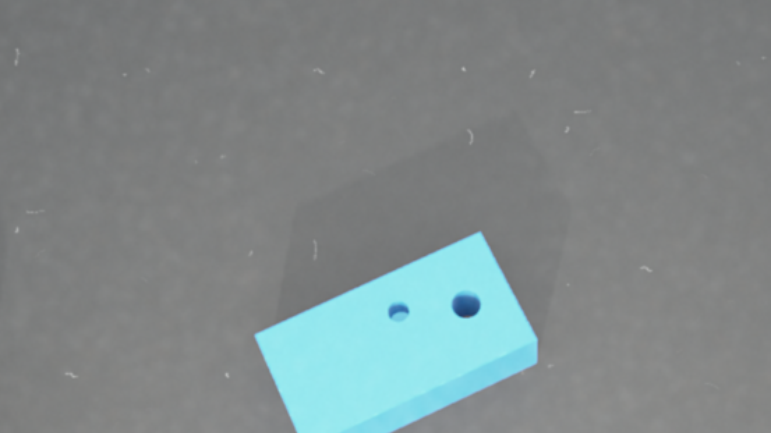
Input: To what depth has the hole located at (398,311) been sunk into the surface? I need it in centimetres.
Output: 1.2 cm
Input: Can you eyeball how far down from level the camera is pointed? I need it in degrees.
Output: 66°
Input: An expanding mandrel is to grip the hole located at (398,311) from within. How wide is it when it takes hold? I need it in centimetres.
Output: 0.8 cm
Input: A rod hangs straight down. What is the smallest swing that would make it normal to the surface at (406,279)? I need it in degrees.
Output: 0°
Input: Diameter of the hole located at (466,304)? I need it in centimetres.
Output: 1.0 cm
